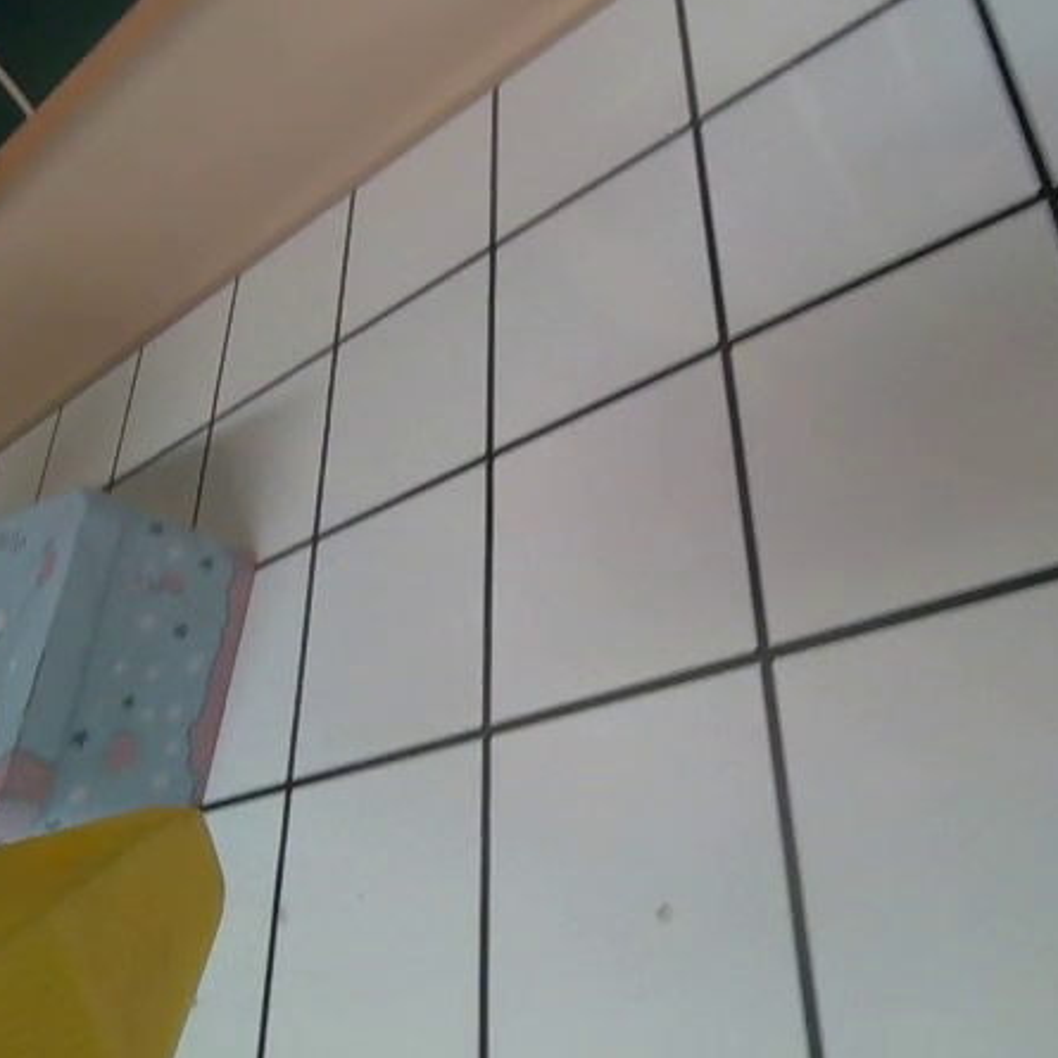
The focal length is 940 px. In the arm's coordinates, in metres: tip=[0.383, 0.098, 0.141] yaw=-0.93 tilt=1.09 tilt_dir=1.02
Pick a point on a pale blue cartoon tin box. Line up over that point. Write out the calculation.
Pale blue cartoon tin box: at (65, 635)
Where the gripper would land: (1048, 929)
Offset right in the picture ≈ -0.308 m
Offset up in the picture ≈ 0.111 m
Picture right, in the arm's axes = (cos(yaw), sin(yaw)) = (cos(-0.93), sin(-0.93)) = (0.598, -0.802)
Picture up, in the arm's axes = (-sin(yaw), cos(yaw)) = (0.802, 0.598)
Move = offset right × picture right + offset up × picture up = -0.308 × (0.598, -0.802) + 0.111 × (0.802, 0.598) = (-0.095, 0.313) m
Goal = tip + move = (0.383, 0.098) + (-0.095, 0.313) = (0.288, 0.411) m
Length of the move = √((-0.095)² + 0.313²) = 0.327 m
Lined up to begin with (within 0.02 m)? 0.327 ≥ 0.02, so no
